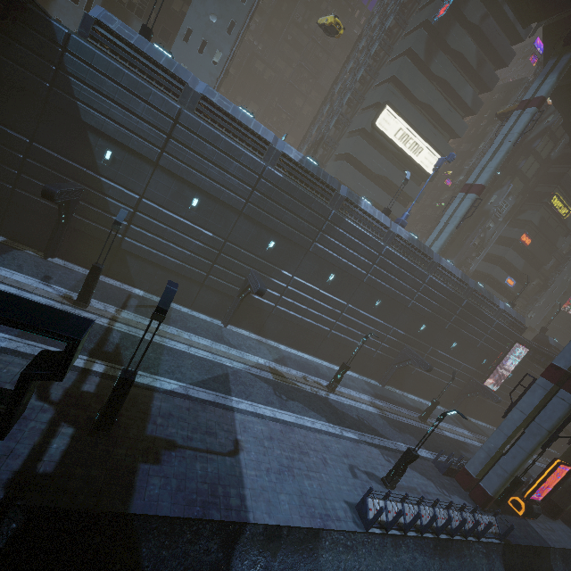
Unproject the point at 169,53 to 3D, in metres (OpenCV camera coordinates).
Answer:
(-7.23, -14.37, 17.72)

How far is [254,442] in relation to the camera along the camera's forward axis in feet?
42.9

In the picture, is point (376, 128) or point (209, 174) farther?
point (376, 128)

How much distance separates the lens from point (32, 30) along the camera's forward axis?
14.4 m

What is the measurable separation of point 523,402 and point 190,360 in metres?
21.1

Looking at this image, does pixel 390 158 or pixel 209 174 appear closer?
pixel 209 174

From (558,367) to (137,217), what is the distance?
92.6ft

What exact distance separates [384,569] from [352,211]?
823 inches

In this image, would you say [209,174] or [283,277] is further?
[283,277]

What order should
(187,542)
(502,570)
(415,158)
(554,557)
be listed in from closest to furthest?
(187,542)
(502,570)
(554,557)
(415,158)

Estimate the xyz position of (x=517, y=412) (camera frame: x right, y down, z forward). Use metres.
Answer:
(15.04, 8.26, 18.55)

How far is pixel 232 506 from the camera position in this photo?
9.84 m

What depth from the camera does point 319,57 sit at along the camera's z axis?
172 feet

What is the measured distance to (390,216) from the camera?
38125 mm

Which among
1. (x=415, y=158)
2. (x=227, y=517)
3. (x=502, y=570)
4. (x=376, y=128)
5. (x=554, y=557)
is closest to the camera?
(x=227, y=517)

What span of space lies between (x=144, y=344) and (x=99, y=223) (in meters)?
8.83

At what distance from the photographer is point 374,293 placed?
1026 inches

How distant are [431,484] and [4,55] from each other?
33.6 meters

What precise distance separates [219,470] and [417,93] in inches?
1557

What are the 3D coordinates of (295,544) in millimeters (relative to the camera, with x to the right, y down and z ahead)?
(372, 9390, 10344)

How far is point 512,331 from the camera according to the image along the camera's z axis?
108 ft

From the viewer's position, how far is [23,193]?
1655 centimetres

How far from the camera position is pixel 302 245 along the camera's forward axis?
22297 millimetres
